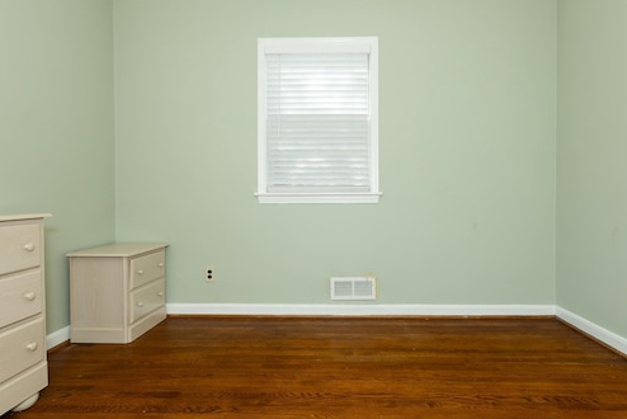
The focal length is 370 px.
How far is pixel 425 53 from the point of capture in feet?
9.50

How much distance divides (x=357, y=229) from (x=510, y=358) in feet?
4.56

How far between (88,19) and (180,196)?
146cm

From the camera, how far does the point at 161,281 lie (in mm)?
2985

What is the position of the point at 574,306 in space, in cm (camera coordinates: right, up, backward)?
(197, -73, -266)

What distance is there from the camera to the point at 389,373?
201cm

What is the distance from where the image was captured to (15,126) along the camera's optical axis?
222 centimetres

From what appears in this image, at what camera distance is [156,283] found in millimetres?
2903

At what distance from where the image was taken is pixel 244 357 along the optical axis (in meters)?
2.28

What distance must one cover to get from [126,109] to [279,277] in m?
1.87

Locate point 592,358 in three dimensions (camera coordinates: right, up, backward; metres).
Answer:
(1.70, -0.91, -2.14)

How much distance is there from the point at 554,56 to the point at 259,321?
3.18 metres

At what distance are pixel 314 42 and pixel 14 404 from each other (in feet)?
9.37

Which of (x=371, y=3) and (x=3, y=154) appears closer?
(x=3, y=154)

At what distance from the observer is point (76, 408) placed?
1773 mm

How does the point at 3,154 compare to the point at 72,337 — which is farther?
the point at 72,337

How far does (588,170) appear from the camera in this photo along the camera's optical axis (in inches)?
97.3

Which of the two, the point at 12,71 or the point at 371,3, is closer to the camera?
the point at 12,71

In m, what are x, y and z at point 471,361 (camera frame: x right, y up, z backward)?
(0.95, -0.90, -2.14)

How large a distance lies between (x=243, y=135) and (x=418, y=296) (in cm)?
195

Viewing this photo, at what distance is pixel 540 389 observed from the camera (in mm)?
1815
